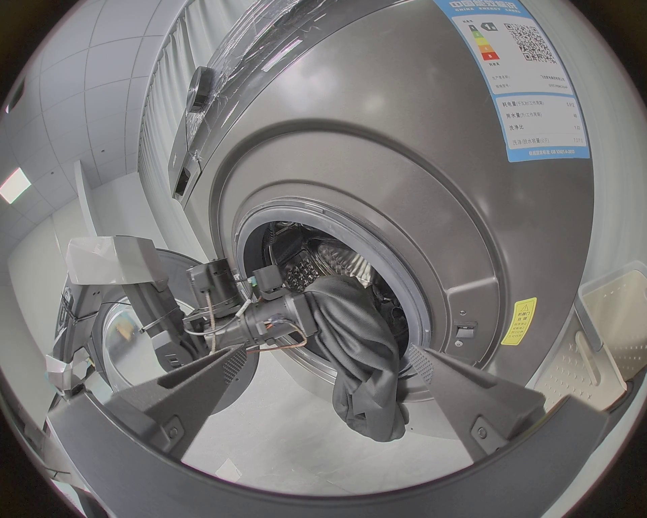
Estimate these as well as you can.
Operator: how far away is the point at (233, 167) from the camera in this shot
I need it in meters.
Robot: 0.183 meters
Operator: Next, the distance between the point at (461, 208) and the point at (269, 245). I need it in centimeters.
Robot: 30.0 centimeters
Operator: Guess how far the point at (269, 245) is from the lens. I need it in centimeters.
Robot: 32.2 centimeters
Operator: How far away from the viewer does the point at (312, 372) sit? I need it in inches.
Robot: 15.0 inches
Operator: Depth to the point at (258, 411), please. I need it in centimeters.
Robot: 51.1 centimeters
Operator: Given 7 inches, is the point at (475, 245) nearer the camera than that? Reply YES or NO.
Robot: YES
